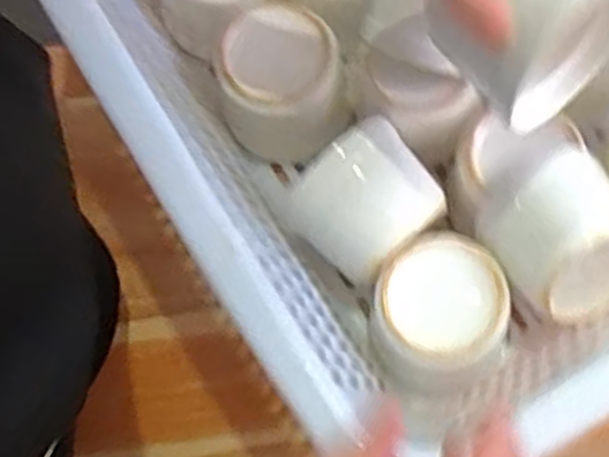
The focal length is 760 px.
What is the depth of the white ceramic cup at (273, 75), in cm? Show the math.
Edges: (281, 2), (281, 167)
Real span ~ 11.9 cm
Apparent span = 167 - 2 = 165 px
Depth = focal length * real span / apparent span = 760 * 11.9 / 165 = 54.8 cm
